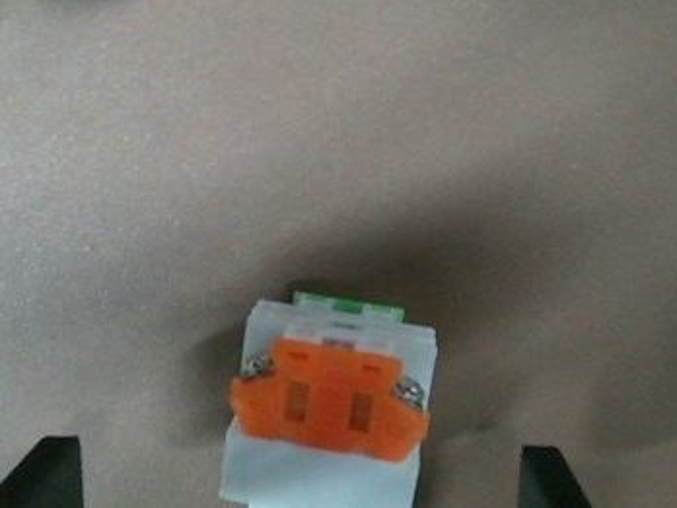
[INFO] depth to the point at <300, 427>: 13.9 centimeters
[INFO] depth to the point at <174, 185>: 15.8 centimeters
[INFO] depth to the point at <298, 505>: 14.3 centimeters
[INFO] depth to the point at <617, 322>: 15.7 centimeters
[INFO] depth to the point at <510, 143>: 14.9 centimeters
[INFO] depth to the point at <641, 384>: 16.0 centimeters
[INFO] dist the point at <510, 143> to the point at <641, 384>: 5.9 centimeters
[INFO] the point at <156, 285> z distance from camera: 16.5 centimeters
